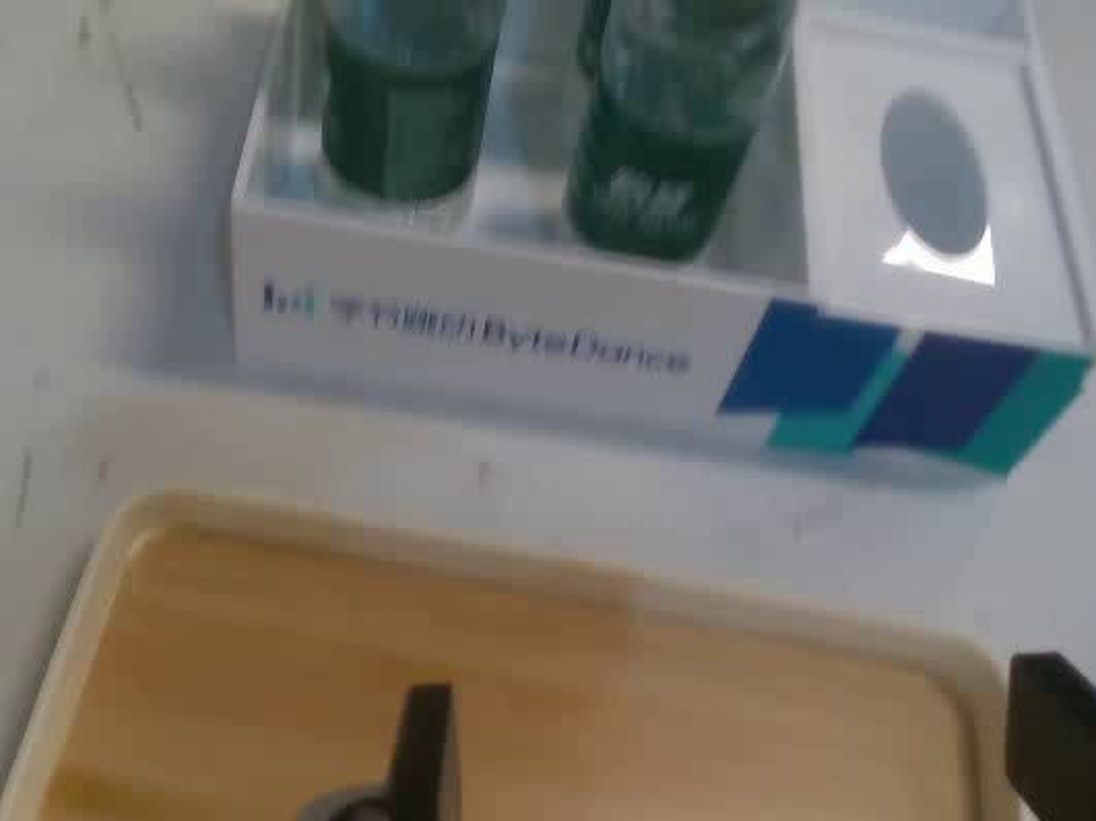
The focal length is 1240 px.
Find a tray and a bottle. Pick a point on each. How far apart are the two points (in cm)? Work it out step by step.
Tray: at (787, 753), depth ~ 41.0 cm
Bottle: at (409, 62), depth ~ 40.6 cm
Gap in the image plane ~ 25.7 cm
Depth gap = 41.0 - 40.6 = 0.4 cm
Distance = sqrt(gap in the image plane**2 + depth gap**2) = sqrt(25.7**2 + 0.4**2) = 25.7 cm
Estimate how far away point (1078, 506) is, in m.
0.489
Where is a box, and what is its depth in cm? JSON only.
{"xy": [750, 349], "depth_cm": 43.6}
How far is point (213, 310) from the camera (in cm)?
46.7
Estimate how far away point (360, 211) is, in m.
0.466
